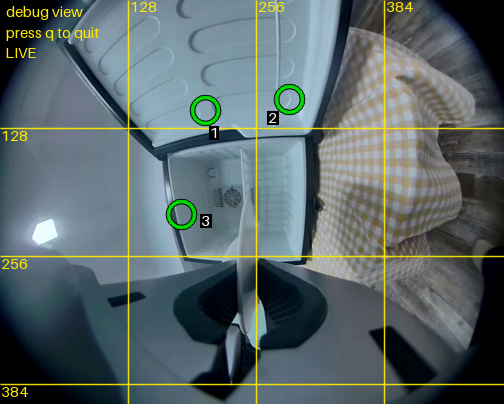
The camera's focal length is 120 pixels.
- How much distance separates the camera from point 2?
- Approx. 16.9 cm
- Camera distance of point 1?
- Approx. 18.8 cm
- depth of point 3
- Approx. 37.5 cm
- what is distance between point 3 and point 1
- Approx. 32.5 cm
